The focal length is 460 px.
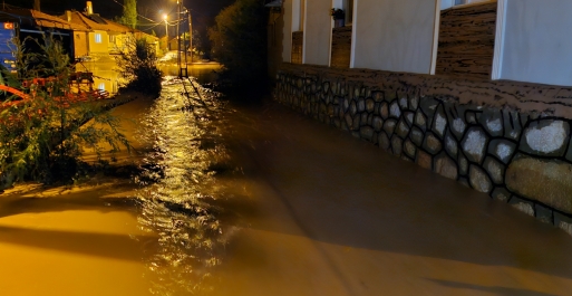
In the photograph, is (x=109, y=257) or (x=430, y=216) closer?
(x=109, y=257)

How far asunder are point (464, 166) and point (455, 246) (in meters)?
2.00

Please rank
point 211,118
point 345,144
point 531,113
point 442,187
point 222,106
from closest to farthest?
point 531,113
point 442,187
point 345,144
point 211,118
point 222,106

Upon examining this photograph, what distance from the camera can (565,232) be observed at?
4728 mm

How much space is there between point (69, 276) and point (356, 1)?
7922mm

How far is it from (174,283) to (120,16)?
63975 mm

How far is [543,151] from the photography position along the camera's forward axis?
495cm

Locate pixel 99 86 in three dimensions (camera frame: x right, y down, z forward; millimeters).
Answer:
(-8562, -2818, 20949)

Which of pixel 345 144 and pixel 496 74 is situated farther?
pixel 345 144

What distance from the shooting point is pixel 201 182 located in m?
6.63

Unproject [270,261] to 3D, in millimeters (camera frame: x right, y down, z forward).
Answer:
(-144, 1032, 4248)

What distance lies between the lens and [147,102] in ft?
52.4

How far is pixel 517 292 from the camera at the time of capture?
3.76 m

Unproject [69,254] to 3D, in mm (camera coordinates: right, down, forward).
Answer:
(-2013, 986, 4265)

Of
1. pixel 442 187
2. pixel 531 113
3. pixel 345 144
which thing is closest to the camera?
pixel 531 113

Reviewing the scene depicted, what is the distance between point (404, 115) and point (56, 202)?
5.41 meters

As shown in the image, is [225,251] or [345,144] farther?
[345,144]

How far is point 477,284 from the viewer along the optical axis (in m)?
3.86

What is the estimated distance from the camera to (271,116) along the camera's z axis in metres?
13.0

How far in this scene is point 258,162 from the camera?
783cm

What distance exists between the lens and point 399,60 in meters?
8.26

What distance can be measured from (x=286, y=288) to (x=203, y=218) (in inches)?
70.0

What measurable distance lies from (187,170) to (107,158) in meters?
1.62
